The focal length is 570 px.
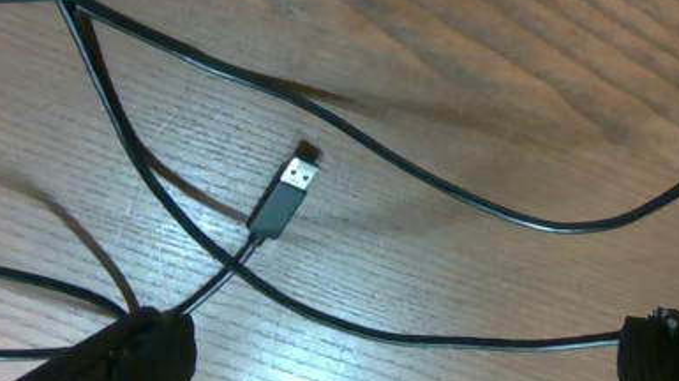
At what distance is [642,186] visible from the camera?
259 mm

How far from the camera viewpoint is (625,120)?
25.0cm

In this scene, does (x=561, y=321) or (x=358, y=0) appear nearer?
(x=358, y=0)

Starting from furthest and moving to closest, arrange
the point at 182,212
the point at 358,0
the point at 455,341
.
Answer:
the point at 455,341 → the point at 182,212 → the point at 358,0

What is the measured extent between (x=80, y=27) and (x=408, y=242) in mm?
165

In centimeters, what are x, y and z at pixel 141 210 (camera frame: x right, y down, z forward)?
(-8.4, 0.8, 26.2)

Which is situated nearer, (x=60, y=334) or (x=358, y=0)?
(x=358, y=0)

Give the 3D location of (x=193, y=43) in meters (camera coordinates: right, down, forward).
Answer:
(-0.059, -0.061, 0.240)

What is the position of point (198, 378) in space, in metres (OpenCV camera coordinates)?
(-0.065, 0.088, 0.287)

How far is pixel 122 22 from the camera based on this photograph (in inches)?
9.33

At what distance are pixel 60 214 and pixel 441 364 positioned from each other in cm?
18.7

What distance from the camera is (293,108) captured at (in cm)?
24.8

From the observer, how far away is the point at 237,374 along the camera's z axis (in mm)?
287

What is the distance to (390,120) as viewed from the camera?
250 millimetres

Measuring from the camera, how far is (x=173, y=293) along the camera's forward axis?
27.4 cm

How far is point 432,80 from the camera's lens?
0.24 m

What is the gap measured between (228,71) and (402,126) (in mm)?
77

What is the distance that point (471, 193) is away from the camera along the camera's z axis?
0.26 meters

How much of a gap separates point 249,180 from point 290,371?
9.7cm

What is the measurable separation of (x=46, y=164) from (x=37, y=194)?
0.01 metres

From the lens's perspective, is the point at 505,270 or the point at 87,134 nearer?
the point at 87,134

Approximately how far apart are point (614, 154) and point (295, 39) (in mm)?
155

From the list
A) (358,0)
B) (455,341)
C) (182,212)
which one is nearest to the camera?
(358,0)
